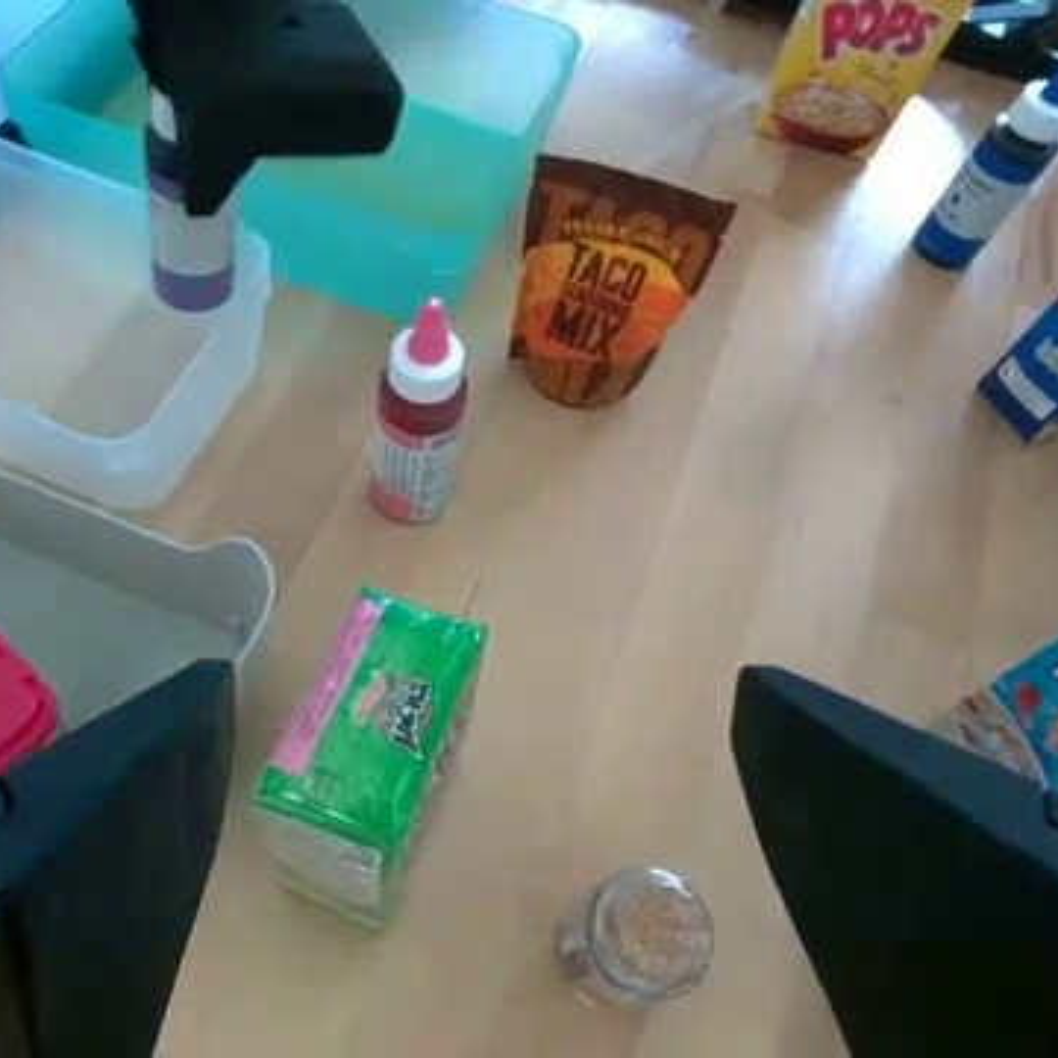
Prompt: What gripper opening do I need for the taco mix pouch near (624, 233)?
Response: About 6.9 centimeters.

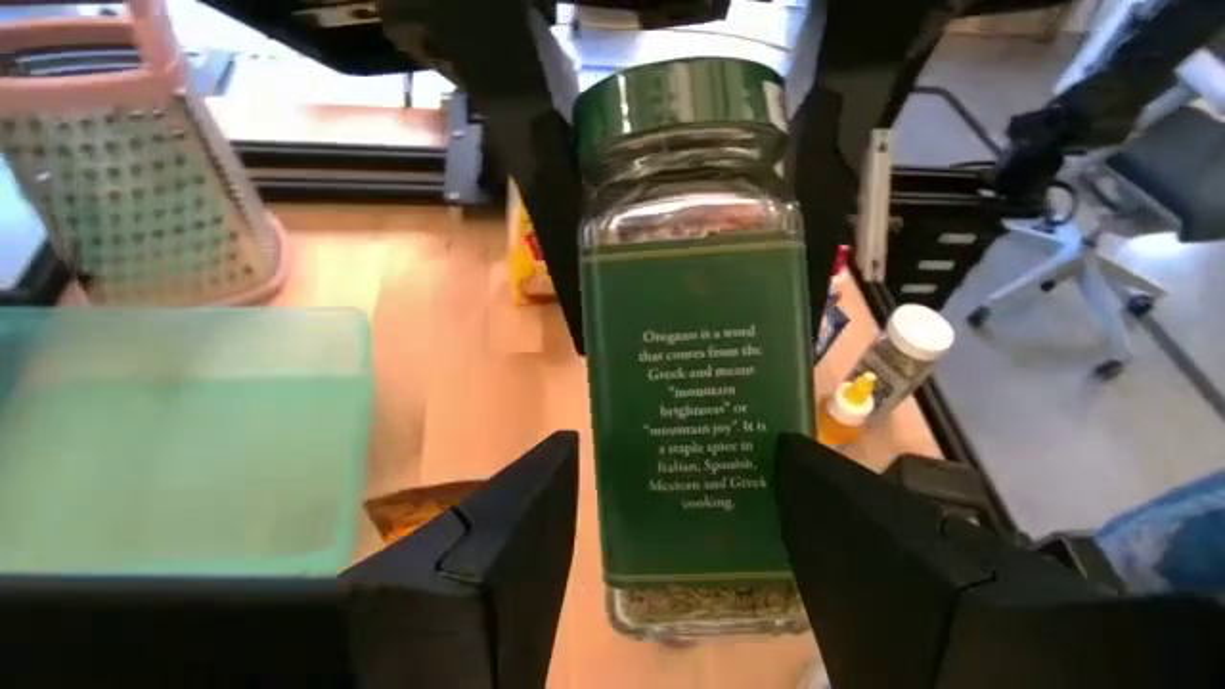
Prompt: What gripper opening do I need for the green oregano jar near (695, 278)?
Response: About 4.1 centimeters.

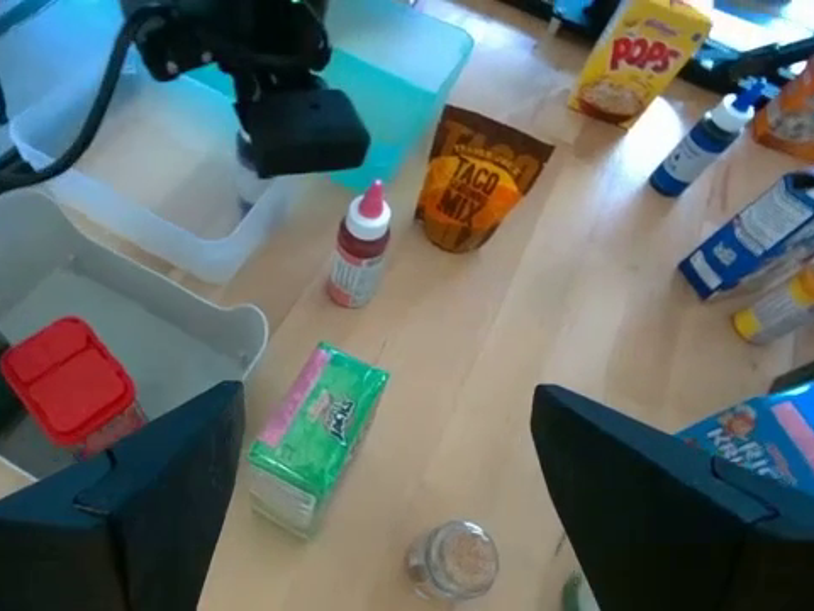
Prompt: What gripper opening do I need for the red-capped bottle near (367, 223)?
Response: About 3.1 centimeters.

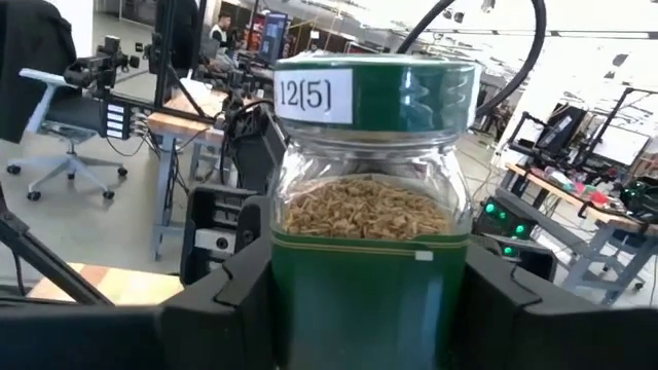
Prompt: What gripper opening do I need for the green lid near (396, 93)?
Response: About 1.3 centimeters.

